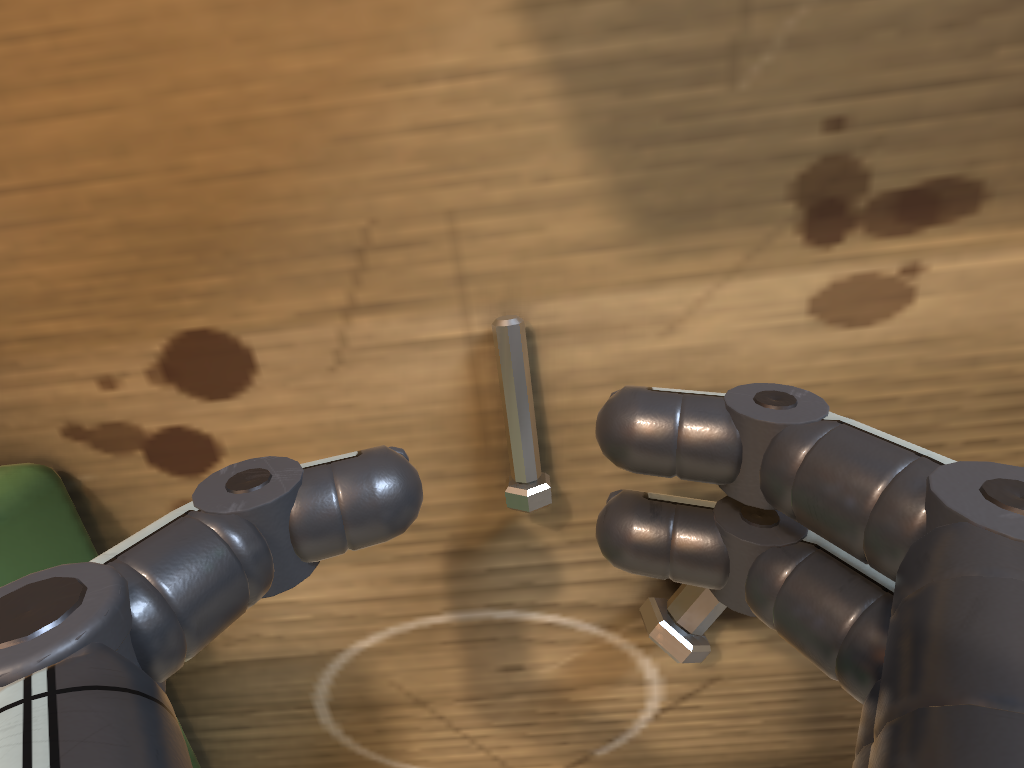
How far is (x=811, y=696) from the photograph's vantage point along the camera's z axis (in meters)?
0.195

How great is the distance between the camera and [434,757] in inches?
8.26

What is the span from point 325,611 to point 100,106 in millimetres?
150

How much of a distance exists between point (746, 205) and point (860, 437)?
73 millimetres

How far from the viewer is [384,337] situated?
0.149 metres

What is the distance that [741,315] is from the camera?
0.474 feet

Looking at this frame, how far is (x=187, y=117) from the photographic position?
5.10 inches

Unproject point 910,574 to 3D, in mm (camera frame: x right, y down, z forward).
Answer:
(44, 21, 63)

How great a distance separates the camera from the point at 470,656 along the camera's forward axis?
191 mm

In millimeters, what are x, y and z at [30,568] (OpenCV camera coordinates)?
(-125, 48, 149)

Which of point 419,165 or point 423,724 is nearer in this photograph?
point 419,165

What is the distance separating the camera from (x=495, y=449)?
161 millimetres

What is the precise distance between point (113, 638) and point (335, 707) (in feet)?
0.500

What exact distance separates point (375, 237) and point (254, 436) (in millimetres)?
67

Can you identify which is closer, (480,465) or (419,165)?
(419,165)

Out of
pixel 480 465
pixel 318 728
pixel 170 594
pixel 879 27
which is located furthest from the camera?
pixel 318 728

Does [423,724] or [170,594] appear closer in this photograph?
[170,594]

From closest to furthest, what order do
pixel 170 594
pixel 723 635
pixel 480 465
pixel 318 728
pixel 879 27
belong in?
pixel 170 594, pixel 879 27, pixel 480 465, pixel 723 635, pixel 318 728

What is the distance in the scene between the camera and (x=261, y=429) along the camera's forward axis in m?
0.160

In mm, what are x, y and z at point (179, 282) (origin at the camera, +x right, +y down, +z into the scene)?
(-83, -25, 144)

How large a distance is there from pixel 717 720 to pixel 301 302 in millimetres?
194

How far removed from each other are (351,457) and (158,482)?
3.73 inches

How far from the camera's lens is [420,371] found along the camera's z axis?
152mm
